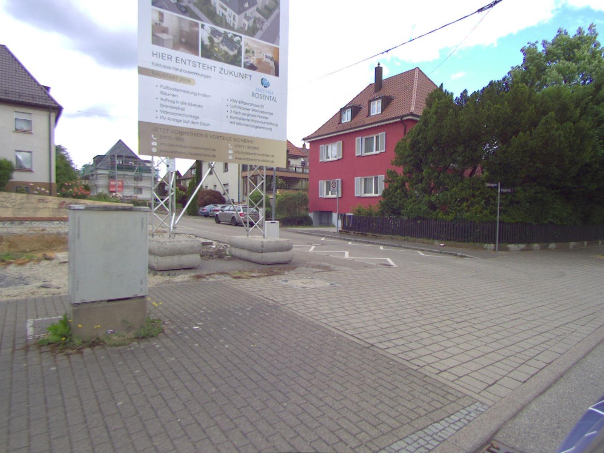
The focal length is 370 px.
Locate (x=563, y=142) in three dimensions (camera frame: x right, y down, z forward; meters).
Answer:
(9.82, -3.04, 14.12)

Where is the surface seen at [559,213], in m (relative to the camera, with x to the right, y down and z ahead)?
(11.74, -0.56, 17.18)

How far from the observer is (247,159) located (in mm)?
9938

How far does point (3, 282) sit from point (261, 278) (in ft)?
15.5

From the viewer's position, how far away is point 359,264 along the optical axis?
34.2ft

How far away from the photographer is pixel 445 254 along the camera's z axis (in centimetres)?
1369

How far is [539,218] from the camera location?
16290 mm

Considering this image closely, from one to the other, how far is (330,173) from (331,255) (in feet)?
61.4

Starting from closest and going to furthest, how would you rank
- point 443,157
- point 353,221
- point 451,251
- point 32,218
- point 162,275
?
1. point 162,275
2. point 451,251
3. point 443,157
4. point 353,221
5. point 32,218

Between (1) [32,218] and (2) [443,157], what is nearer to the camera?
(2) [443,157]

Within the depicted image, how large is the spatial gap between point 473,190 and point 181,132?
39.9 feet

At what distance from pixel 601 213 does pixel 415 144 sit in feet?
39.4

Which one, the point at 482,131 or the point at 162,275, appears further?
the point at 482,131

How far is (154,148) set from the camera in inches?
334

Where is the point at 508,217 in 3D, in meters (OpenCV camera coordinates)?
(8.60, -0.35, 15.67)

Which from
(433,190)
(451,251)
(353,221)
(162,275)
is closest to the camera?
(162,275)

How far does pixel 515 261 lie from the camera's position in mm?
12490

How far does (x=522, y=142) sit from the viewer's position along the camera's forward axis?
1427cm

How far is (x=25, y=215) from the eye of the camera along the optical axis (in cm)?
2528

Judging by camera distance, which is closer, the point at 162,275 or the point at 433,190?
the point at 162,275

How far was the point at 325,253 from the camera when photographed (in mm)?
12673

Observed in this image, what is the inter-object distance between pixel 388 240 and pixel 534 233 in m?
6.13

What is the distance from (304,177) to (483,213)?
28774 millimetres
